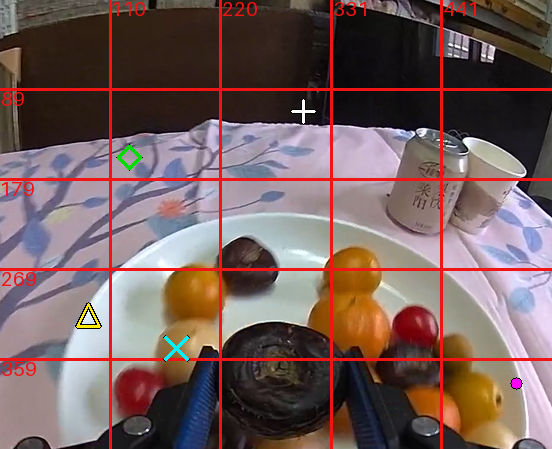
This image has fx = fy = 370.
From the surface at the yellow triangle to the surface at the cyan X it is 0.06 metres.
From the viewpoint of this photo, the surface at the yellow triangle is 0.18 metres away.
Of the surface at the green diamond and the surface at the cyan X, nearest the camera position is the surface at the cyan X.
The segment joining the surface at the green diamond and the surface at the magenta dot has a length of 0.41 metres.
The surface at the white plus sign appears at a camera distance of 1.05 metres.
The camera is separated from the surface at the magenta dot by 0.17 metres.
